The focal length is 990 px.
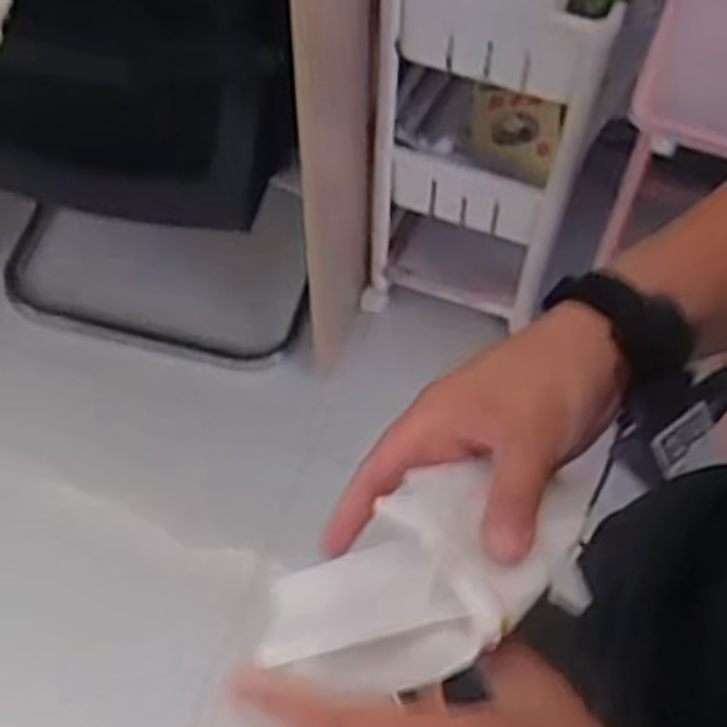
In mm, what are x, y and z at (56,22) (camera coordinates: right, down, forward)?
(-349, -388, 1155)

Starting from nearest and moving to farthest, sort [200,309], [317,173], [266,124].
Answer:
[266,124] → [317,173] → [200,309]

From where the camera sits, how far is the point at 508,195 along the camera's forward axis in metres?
1.411

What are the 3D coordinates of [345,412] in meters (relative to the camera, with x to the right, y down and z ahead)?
(-0.032, 0.090, 1.782)

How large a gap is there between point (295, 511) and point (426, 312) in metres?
0.442

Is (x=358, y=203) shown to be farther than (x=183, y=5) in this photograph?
Yes

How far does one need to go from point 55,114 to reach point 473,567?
39.44 inches

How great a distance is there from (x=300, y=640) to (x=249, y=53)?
2.885 feet

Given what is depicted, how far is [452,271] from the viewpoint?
1631mm

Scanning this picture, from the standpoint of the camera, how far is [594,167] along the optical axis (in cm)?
159.1

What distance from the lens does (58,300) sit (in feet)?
5.803

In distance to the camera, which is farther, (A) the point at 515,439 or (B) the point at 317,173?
(B) the point at 317,173

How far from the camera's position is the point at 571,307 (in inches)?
18.65

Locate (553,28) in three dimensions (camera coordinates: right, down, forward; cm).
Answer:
(21.8, -38.4, 114.2)

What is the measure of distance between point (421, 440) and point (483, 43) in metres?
0.870

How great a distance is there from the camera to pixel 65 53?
116.8cm

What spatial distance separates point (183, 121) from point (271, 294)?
0.493m

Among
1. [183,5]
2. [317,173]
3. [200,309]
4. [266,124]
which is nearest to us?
[183,5]

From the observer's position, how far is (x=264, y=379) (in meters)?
1.723

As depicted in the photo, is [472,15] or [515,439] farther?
[472,15]

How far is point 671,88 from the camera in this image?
99.6 centimetres

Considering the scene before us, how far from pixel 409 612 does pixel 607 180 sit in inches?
51.91

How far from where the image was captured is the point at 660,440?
47.6 cm
